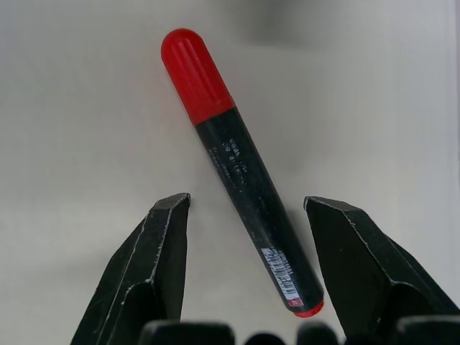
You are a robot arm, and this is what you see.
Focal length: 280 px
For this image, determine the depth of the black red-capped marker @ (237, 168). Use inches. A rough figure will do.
The black red-capped marker @ (237, 168) is at a depth of 4 inches.
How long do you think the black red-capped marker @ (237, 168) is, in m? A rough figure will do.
The actual length of the black red-capped marker @ (237, 168) is close to 0.13 metres.
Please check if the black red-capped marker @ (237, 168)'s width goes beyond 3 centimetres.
No.
